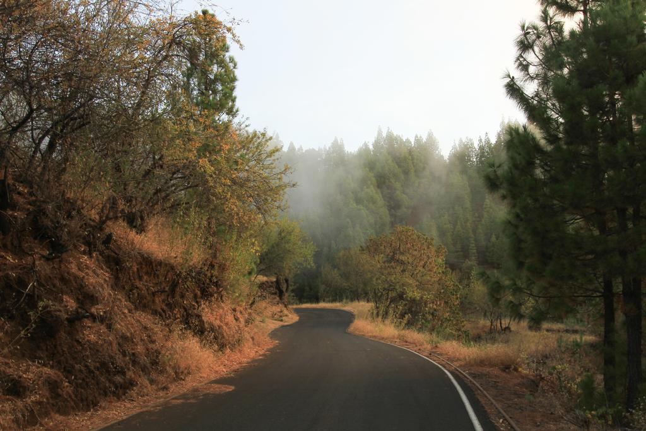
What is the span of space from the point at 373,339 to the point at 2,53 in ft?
66.5

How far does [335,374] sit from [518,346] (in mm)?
8942

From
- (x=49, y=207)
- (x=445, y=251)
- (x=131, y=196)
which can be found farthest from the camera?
(x=445, y=251)

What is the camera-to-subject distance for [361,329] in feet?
91.1

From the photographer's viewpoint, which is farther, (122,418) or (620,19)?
(620,19)

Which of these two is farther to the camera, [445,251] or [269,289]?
[269,289]

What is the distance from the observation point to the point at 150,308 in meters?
12.1

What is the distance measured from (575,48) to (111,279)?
11.5 metres

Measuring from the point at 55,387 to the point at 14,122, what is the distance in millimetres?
4416

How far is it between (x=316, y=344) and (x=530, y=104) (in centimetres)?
1315

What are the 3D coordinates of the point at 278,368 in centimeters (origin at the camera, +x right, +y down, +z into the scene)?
(-127, 439, 1373)

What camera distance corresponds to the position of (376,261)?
3234 centimetres

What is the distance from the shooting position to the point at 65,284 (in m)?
9.33

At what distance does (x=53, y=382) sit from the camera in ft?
25.9

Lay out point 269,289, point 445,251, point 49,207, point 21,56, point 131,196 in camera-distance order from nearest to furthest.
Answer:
1. point 21,56
2. point 49,207
3. point 131,196
4. point 445,251
5. point 269,289

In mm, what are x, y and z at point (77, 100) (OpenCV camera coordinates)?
(-4284, -2007, 8375)

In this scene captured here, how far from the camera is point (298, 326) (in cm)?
3209

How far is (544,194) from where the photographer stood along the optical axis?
33.5ft

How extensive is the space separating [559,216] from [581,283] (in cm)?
158

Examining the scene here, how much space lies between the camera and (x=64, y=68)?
314 inches

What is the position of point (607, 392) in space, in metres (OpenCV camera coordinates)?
(5.97, 3.71, 10.04)

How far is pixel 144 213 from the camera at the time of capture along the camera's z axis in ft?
43.0

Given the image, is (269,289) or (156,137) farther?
(269,289)
